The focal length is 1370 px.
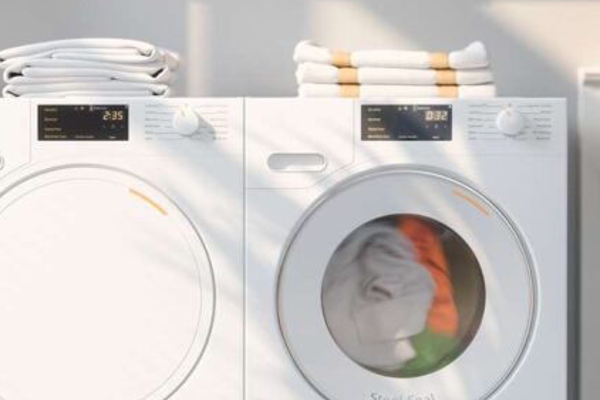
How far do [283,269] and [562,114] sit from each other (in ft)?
1.91

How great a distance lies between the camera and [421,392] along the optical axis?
2536 mm

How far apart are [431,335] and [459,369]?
0.08 meters

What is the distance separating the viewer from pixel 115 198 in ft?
8.18

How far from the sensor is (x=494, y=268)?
252 centimetres

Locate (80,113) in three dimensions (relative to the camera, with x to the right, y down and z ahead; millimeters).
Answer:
(-402, -159, 2489)

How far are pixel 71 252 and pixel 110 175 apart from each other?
0.16m

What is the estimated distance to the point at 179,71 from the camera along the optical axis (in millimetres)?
2989

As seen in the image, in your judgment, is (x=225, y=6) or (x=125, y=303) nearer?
(x=125, y=303)

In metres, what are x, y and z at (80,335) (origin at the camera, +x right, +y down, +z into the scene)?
(-0.40, 0.25, 2.50)

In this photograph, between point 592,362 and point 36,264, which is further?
point 592,362

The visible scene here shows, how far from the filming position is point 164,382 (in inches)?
99.2

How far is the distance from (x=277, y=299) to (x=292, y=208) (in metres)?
0.17

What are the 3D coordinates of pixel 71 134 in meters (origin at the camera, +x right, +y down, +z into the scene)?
(-0.42, -0.12, 2.49)

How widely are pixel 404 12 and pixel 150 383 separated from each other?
1017 mm

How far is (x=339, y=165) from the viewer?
2500 mm

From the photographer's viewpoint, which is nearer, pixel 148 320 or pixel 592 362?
pixel 148 320

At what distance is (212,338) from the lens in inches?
99.2

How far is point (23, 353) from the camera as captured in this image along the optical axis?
2.51m

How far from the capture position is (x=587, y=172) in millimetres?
2978

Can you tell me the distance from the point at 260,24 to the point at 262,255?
0.67 meters
